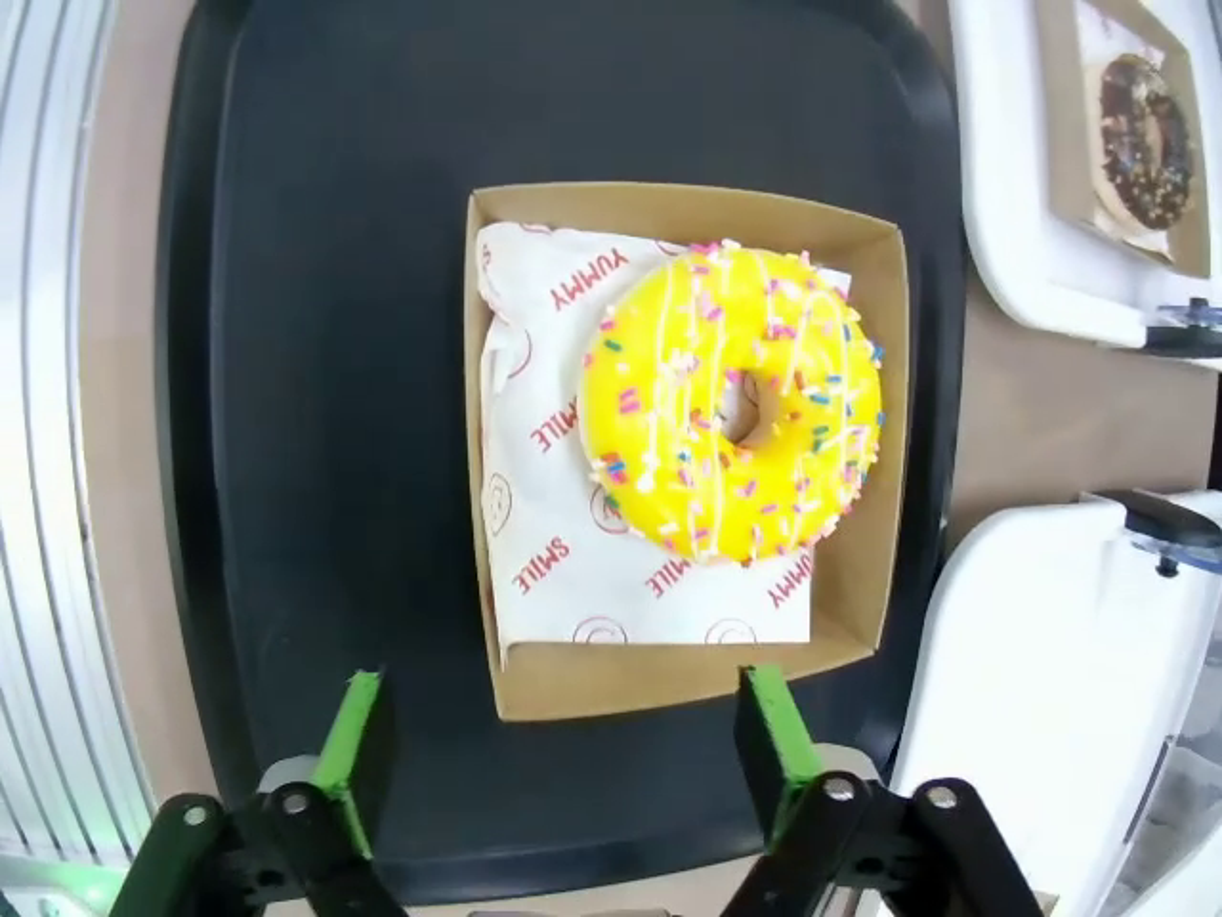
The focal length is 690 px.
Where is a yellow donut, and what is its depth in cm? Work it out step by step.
Pixel: (728, 310)
Opposite edges: (730, 241), (730, 558)
Size in the image = 558 - 241 = 317 px
Actual size: about 8.5 cm
Distance from the camera = focal length * actual size / size in the image = 690 * 8.5 / 317 = 18.5 cm
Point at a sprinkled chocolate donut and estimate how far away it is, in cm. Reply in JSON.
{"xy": [1148, 144], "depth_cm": 21.5}
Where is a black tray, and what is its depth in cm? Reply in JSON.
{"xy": [337, 125], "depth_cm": 16.6}
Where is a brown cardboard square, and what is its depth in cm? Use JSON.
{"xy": [548, 679], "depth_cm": 19.6}
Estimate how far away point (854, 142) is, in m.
0.207
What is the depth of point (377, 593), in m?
0.197
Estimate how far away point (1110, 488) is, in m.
0.282
